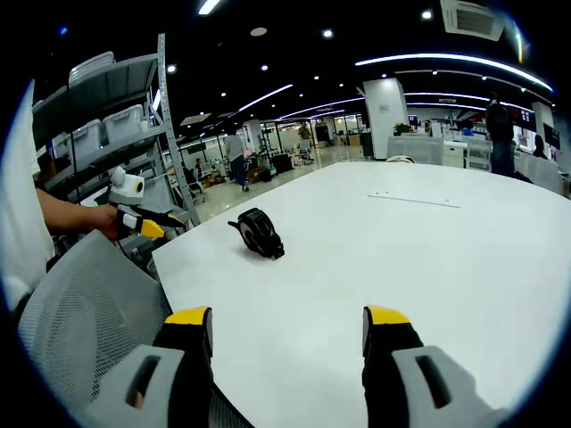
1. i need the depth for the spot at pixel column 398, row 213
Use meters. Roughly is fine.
0.41
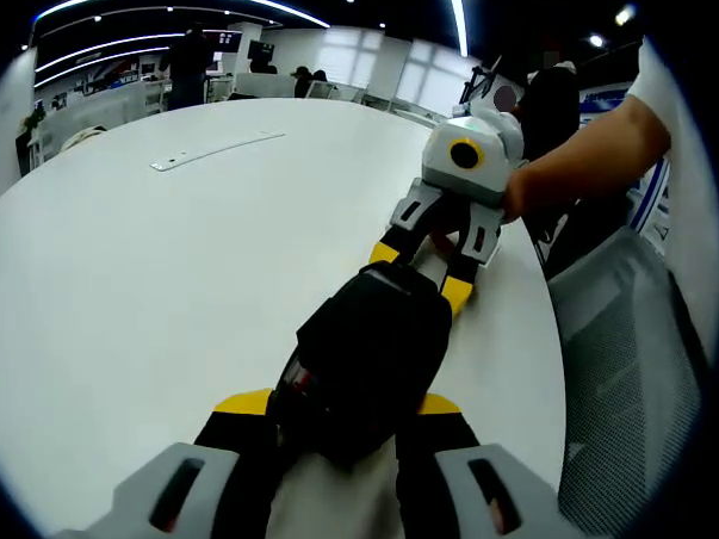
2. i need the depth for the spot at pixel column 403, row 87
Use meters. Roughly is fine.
4.58
